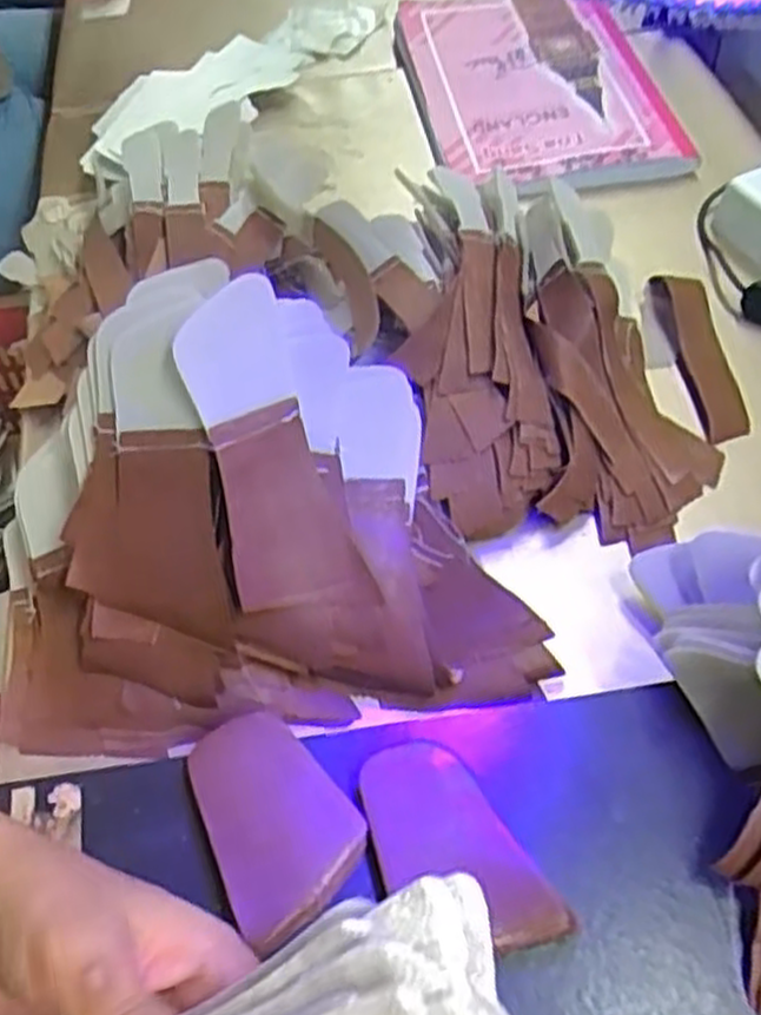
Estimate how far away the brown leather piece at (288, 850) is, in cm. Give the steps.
Opposite edges: (194, 746), (327, 906)
True size: about 8.5 cm
Size in the image = sqrt((327 - 194)^2 + (906 - 746)^2) = 208 px
Focal length: about 880 px
Depth = focal length * true size / size in the image = 880 * 8.5 / 208 = 36.0 cm
